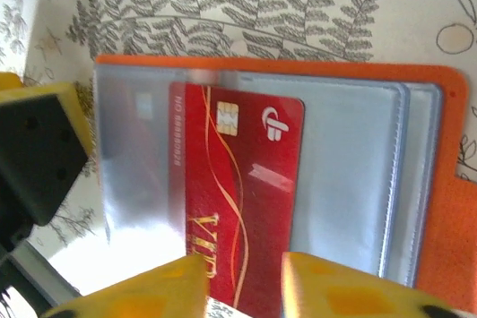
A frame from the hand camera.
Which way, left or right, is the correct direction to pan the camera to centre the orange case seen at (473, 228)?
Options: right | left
right
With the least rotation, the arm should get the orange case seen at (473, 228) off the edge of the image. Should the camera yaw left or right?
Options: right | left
left
